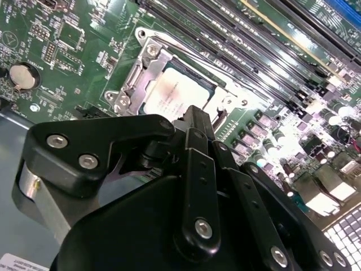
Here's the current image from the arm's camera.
The camera is separated from point x=149, y=79 by seventeen centimetres.
Along the camera's viewing axis, the cpu at pixel x=170, y=93 is seventeen centimetres out.
In camera coordinates, point x=72, y=168 has a depth of seven centimetres.
